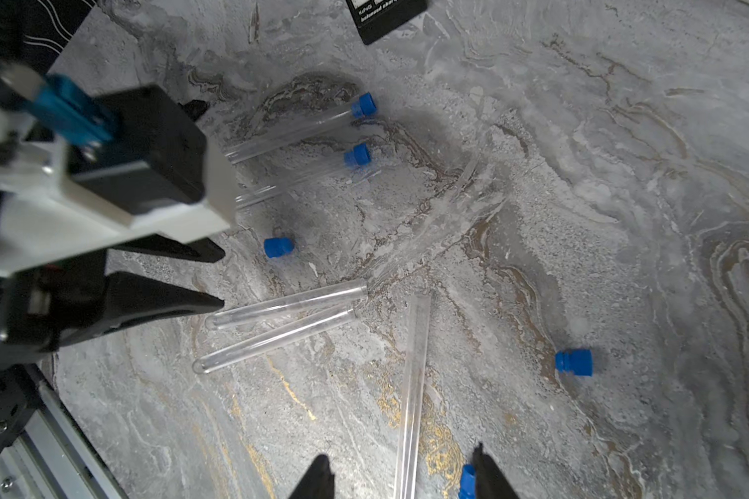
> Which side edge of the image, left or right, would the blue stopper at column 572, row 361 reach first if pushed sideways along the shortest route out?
right
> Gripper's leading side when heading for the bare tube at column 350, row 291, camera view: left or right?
left
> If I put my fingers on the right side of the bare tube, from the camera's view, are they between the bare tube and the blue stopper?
yes
